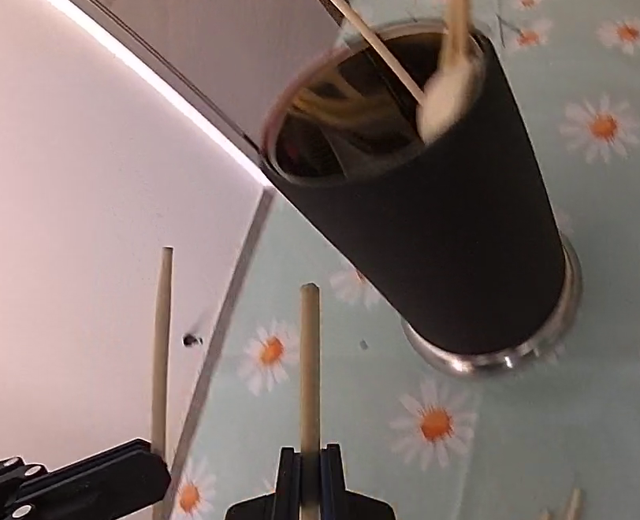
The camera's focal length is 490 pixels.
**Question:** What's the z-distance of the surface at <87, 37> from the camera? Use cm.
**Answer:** The depth is 138.2 cm.

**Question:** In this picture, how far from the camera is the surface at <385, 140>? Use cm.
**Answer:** About 24.4 cm from the camera.

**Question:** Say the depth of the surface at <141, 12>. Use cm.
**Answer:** About 132.6 cm.

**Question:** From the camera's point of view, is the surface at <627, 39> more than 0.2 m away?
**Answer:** yes

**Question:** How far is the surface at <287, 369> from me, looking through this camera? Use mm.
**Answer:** The surface at <287, 369> sits about 350 mm away.

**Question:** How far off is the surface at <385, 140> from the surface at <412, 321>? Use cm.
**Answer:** Estimated: 9.6 cm.

